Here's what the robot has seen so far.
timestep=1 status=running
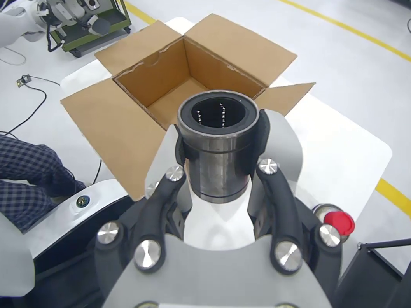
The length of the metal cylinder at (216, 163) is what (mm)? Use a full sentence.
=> Along its longest axis, the metal cylinder at (216, 163) measures 77 mm.
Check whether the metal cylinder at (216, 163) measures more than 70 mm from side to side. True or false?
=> false
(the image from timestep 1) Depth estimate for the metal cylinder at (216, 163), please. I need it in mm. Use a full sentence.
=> The range from the camera to the metal cylinder at (216, 163) is 108 mm.
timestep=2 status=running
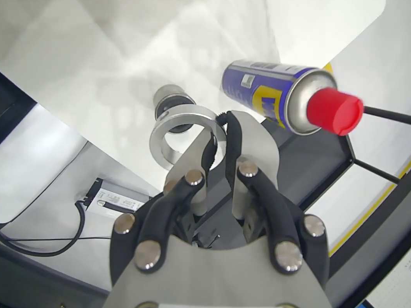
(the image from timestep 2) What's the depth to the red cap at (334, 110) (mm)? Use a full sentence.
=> The distance between the lens and the red cap at (334, 110) is 134 mm.
